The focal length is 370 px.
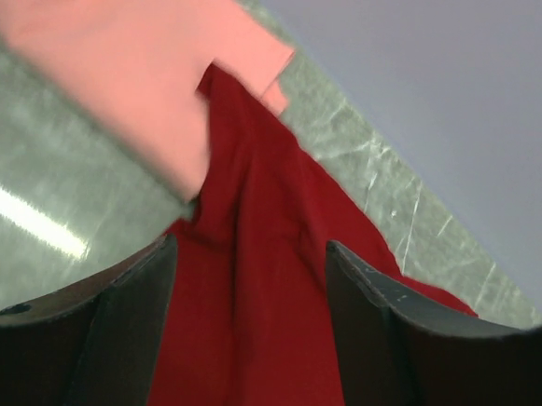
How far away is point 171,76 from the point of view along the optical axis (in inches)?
14.06

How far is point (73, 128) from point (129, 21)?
0.115 meters

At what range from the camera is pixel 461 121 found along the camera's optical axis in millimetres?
479

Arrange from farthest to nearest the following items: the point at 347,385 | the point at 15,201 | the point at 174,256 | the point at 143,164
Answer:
the point at 143,164 → the point at 15,201 → the point at 174,256 → the point at 347,385

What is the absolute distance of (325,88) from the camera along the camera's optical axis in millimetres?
510

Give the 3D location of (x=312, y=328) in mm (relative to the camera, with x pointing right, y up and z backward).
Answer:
(48, -147, -427)

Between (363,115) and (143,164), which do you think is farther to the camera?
(363,115)

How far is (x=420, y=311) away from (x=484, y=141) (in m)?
0.490

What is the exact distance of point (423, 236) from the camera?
22.63 inches

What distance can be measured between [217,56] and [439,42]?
0.250m

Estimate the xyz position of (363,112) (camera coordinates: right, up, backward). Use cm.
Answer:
(13.6, 13.4, -54.1)

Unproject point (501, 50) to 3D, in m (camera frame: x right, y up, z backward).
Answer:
(0.245, 0.162, -0.388)

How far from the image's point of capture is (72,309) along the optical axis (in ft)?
0.240

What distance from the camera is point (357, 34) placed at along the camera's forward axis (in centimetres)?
45.0

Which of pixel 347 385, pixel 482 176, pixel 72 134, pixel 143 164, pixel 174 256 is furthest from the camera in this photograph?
pixel 482 176

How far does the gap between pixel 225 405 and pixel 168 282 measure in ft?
0.899

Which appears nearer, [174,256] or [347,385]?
[347,385]

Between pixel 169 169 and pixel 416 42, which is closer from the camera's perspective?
pixel 169 169

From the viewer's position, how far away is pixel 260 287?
1.283ft

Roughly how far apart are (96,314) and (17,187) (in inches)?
11.01

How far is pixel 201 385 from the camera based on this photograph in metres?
0.347

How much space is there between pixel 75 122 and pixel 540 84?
1.573ft

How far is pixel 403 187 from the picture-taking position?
0.567m
